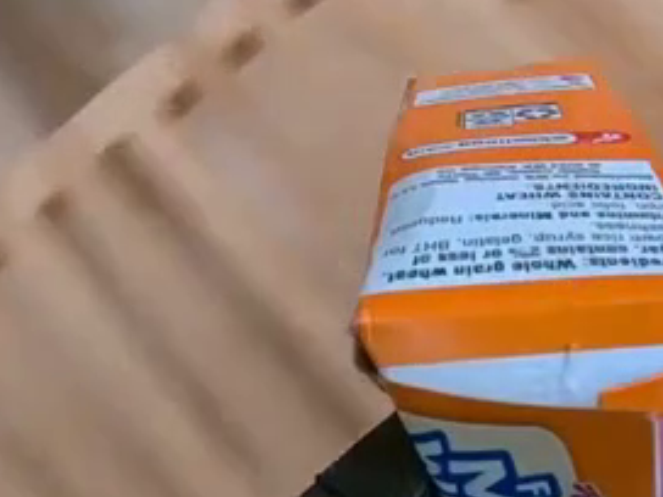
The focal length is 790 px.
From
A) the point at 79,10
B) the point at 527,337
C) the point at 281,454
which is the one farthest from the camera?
the point at 79,10

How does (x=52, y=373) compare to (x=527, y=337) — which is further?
(x=52, y=373)

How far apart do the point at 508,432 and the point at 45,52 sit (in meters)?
0.470

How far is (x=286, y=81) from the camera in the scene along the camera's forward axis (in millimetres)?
271

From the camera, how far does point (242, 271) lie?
26.0 cm

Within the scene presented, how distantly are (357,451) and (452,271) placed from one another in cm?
2.1

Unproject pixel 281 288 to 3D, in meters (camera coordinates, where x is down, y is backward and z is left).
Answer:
(0.013, -0.256, 0.015)

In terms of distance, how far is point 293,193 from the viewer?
26.2cm

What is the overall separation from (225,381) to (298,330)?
0.090ft

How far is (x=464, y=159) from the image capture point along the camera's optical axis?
3.80 inches

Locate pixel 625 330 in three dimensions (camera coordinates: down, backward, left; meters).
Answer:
(0.007, -0.065, -0.025)

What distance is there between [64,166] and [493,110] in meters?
0.203

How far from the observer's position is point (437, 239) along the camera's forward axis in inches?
3.17

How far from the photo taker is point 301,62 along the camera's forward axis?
0.272 metres

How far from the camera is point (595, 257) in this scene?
2.85 inches

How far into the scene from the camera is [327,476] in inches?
3.00

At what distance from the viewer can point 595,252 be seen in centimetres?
7.3

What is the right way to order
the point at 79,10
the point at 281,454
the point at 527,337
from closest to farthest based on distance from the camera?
1. the point at 527,337
2. the point at 281,454
3. the point at 79,10

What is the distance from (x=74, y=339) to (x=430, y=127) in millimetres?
189

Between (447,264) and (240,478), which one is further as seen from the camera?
(240,478)

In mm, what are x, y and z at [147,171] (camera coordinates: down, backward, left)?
(-25, -274, 58)

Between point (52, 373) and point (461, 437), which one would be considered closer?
point (461, 437)

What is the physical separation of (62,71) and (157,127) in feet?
0.759
